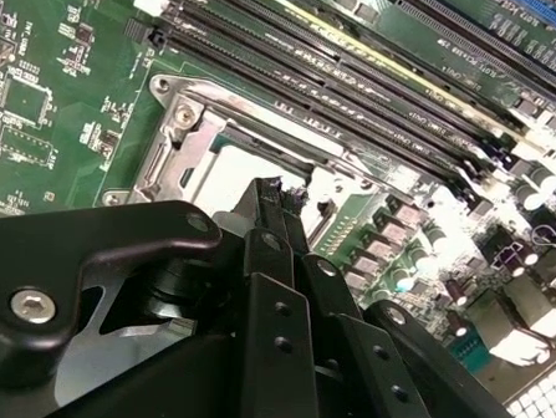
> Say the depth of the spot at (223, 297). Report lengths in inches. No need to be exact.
roughly 5 in
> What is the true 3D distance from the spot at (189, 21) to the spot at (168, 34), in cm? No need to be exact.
roughly 1 cm
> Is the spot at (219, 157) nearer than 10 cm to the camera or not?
no
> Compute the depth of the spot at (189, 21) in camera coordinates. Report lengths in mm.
roughly 170 mm
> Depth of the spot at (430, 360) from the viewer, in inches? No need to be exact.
roughly 4 in
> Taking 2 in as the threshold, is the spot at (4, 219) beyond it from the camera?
yes
